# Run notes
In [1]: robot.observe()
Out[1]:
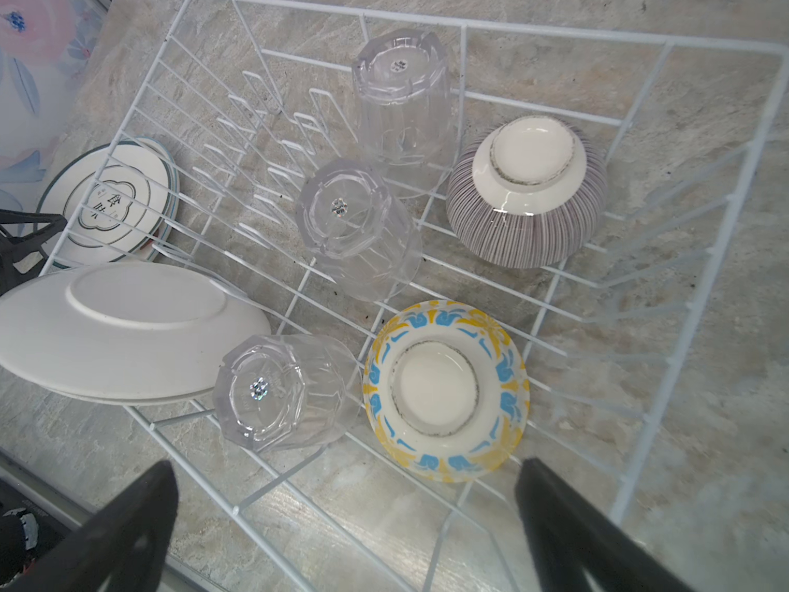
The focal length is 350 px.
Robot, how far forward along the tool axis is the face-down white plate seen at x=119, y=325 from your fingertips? Approximately 13.9 centimetres
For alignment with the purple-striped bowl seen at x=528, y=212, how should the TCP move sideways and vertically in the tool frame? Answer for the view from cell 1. 12.2 centimetres to the right and 2.2 centimetres up
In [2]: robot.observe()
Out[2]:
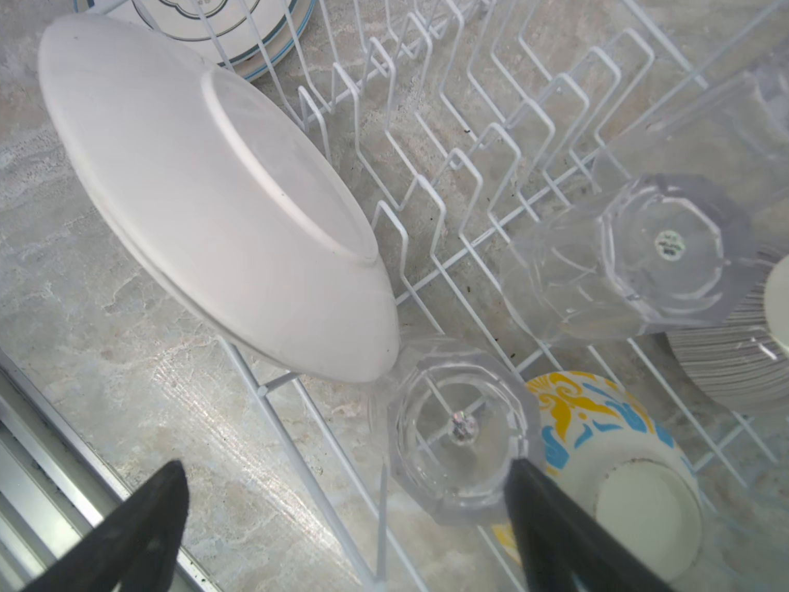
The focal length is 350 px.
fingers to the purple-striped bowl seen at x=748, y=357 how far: Approximately 24.7 centimetres
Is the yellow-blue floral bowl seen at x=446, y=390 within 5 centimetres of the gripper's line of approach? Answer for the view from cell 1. No
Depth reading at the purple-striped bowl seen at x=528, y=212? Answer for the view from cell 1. Approximately 22.9 centimetres
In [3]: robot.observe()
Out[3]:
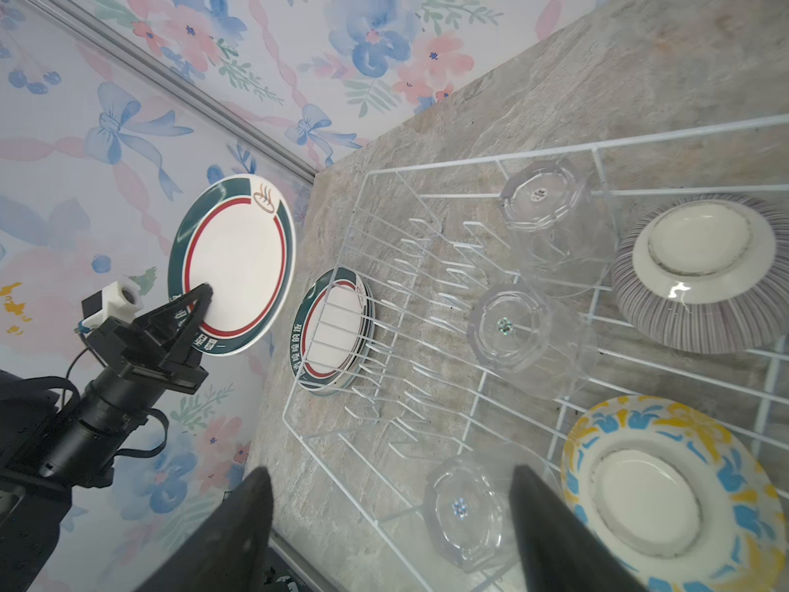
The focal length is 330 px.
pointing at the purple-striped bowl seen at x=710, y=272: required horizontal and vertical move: 19.7 centimetres to the right and 0.9 centimetres up
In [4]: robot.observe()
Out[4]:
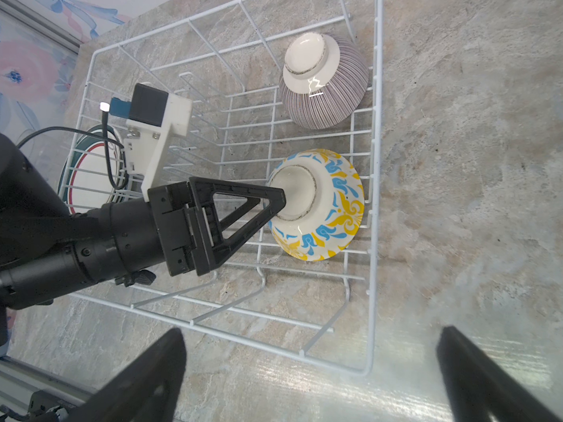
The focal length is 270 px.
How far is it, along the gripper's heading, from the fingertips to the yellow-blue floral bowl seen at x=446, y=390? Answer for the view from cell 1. Approximately 9.8 centimetres
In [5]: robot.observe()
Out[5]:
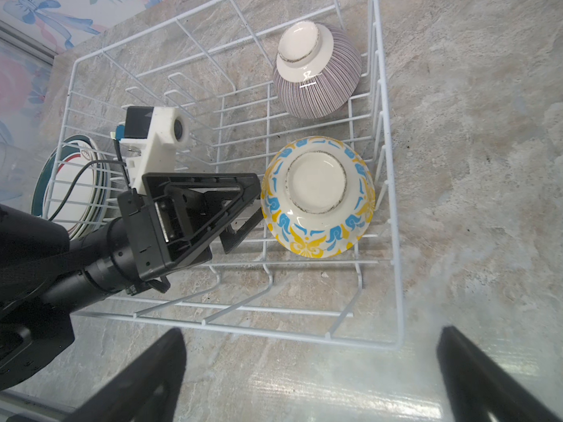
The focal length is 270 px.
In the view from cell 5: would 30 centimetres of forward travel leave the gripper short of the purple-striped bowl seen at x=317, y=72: No
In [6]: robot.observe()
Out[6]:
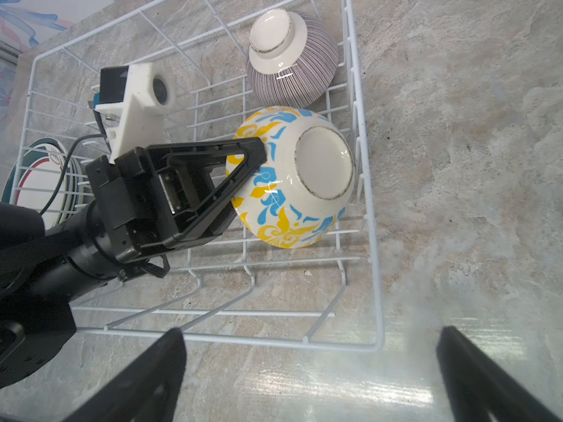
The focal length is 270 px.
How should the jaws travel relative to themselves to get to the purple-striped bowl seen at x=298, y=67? 1.1 centimetres to the left, 7.1 centimetres up and 23.7 centimetres forward
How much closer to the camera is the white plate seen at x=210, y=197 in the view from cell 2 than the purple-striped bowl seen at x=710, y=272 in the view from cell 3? 9.3 centimetres
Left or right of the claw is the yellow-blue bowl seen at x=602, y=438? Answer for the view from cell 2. Right
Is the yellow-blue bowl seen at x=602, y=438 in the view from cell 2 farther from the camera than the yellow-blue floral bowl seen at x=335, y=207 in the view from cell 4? No
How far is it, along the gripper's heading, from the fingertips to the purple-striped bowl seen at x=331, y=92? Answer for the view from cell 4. Approximately 23.5 centimetres
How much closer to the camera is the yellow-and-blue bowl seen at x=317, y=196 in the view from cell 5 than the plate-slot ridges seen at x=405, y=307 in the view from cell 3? 26.2 centimetres
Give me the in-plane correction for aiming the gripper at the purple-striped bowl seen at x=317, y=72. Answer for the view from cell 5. 0.9 centimetres to the right and 6.5 centimetres up
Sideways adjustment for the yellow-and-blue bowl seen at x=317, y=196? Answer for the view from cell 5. 0.7 centimetres to the right
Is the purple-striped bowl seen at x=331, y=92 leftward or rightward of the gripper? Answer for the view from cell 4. Right
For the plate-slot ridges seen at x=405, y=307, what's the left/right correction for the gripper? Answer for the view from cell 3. 2.5 centimetres to the right
